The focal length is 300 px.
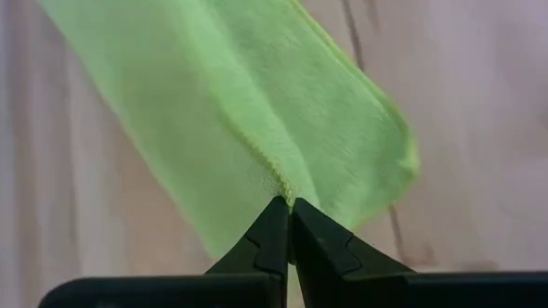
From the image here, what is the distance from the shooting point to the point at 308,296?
3.27 inches

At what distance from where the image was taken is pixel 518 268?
0.469 feet

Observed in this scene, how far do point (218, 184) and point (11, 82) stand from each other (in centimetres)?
23.3

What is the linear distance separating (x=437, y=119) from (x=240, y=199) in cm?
11.8

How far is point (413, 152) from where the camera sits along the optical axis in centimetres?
16.2

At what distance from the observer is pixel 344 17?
18.0 cm

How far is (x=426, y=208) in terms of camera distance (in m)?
0.16

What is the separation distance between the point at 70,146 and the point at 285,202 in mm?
218

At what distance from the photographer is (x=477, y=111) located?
0.15 metres

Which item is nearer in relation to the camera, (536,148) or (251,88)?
(536,148)

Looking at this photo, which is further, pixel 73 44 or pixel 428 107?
pixel 73 44

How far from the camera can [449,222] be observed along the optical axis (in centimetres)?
15.3

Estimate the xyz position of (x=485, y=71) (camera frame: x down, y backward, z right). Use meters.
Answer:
(-0.042, -0.155, 0.107)

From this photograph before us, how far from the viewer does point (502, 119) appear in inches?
5.95

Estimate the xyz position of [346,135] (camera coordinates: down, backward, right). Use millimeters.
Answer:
(-10, -172, 41)

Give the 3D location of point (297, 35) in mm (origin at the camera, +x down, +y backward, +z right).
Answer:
(-73, -188, 15)

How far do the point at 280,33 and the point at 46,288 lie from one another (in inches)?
10.21

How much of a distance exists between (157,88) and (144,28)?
4.8 cm

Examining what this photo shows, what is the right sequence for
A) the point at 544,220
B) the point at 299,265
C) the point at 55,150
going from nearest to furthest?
the point at 299,265, the point at 544,220, the point at 55,150

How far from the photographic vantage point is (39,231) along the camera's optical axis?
0.24 metres

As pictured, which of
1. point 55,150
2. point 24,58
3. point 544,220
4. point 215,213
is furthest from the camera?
point 24,58

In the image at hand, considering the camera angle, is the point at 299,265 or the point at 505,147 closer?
the point at 299,265

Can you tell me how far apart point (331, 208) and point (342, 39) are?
9.9 cm
